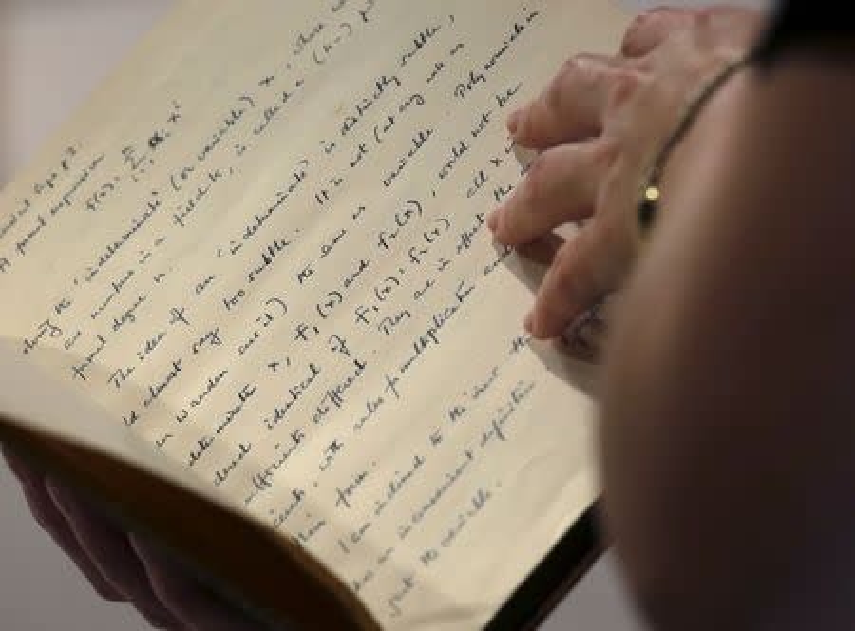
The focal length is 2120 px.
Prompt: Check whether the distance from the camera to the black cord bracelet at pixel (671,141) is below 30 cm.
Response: No

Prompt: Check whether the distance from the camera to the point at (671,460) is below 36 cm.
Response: No

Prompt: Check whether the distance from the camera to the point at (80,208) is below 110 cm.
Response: Yes

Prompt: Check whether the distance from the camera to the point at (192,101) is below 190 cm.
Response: Yes

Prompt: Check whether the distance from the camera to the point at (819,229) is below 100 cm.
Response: Yes

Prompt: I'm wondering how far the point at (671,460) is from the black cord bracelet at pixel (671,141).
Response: 0.142 m

